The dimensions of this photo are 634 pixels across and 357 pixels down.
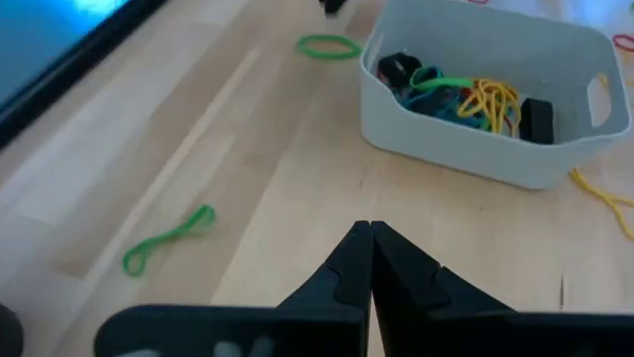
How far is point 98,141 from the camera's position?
12.47 inches

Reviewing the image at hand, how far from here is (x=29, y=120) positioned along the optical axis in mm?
329

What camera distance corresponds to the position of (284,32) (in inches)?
16.39

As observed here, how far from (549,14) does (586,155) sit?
31.7 centimetres

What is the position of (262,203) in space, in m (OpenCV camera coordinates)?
(-0.044, 0.020, 0.281)

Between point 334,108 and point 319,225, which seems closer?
point 319,225

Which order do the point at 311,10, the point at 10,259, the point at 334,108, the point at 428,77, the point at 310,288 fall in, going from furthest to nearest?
the point at 311,10
the point at 334,108
the point at 428,77
the point at 10,259
the point at 310,288

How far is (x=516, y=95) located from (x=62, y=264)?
422 millimetres

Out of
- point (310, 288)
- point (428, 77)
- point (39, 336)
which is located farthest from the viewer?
point (428, 77)

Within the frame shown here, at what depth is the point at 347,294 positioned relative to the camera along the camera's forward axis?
62 millimetres

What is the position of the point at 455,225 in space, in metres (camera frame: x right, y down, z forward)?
(0.111, 0.038, 0.270)

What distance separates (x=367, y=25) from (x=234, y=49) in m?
0.167

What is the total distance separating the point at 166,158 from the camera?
30.5cm

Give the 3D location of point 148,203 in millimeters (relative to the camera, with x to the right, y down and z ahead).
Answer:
(-136, 20, 280)

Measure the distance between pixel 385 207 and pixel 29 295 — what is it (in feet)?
0.863

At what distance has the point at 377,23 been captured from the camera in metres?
0.294

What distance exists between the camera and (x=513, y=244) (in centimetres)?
26.0

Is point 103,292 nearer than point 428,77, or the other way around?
point 103,292

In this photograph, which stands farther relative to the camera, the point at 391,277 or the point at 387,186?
the point at 387,186

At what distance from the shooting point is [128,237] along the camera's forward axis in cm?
26.3

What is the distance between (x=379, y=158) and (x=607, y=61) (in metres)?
0.203

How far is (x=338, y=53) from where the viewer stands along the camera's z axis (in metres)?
0.395

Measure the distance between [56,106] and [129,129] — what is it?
85 mm
